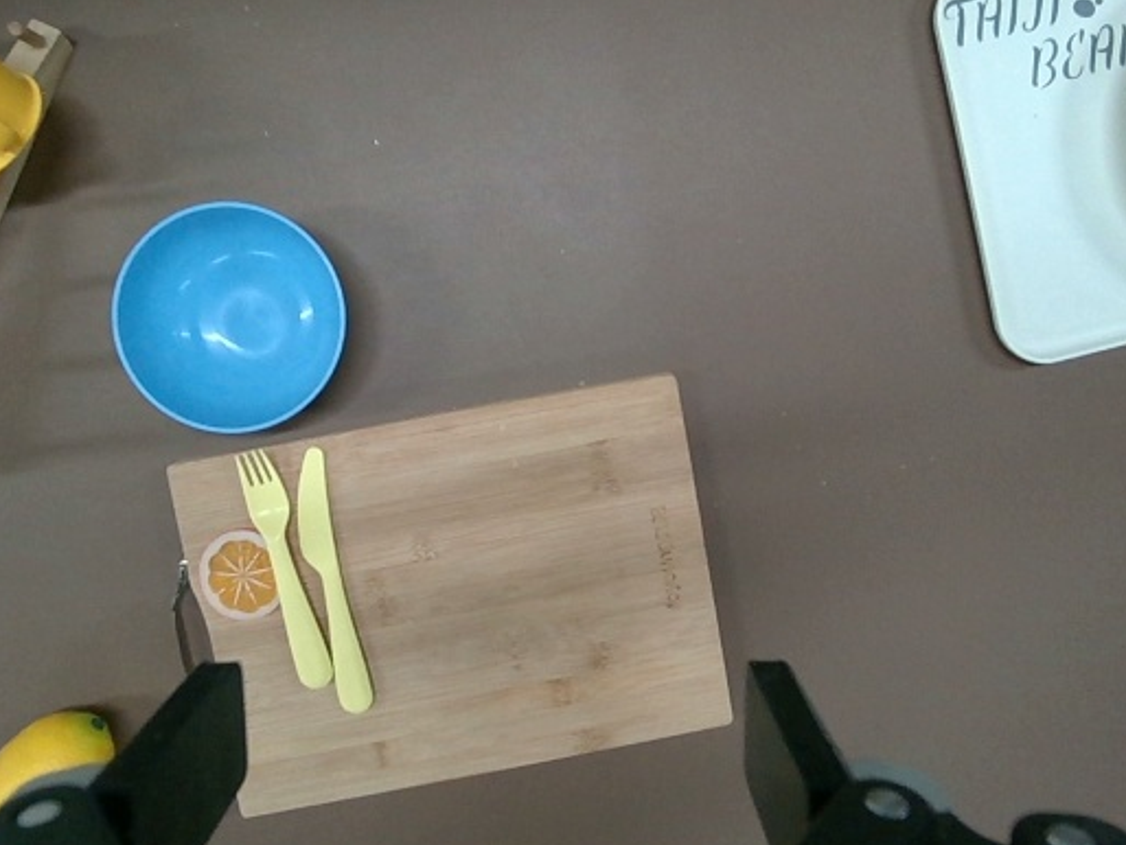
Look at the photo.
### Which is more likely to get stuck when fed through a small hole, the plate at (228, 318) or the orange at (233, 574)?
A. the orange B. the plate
B.

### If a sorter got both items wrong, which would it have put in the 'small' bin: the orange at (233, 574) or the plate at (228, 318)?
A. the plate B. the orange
A.

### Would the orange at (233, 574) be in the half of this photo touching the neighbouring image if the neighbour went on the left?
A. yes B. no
A.

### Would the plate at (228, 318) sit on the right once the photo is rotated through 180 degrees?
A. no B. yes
B.

